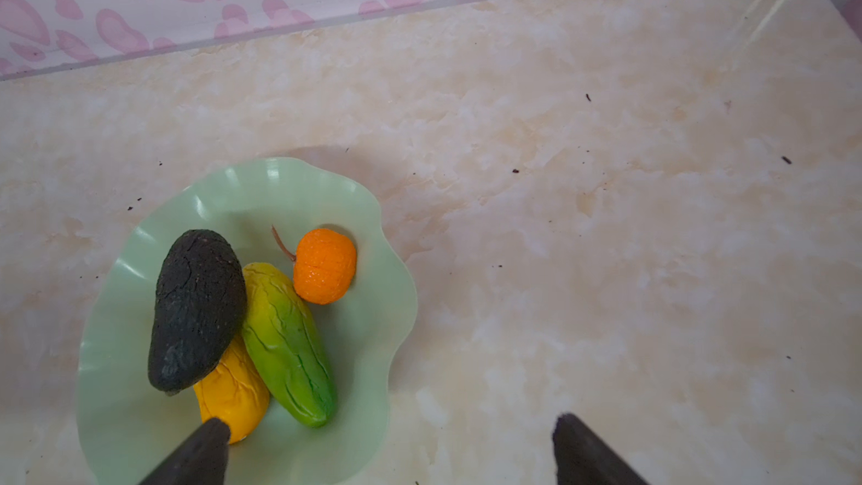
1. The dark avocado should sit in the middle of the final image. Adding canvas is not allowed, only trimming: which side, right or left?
right
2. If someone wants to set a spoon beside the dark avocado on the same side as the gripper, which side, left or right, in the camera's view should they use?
right
